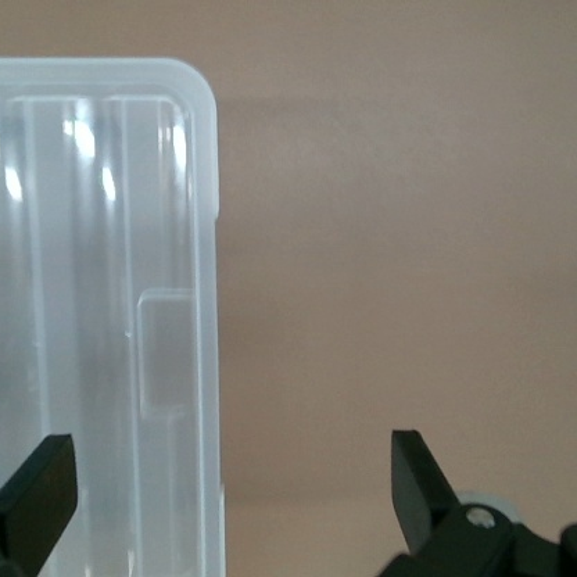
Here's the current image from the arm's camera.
fingers to the box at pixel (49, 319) forward along the tool axis ... 276 millimeters.
left or right from the fingertips to the box ... Left.
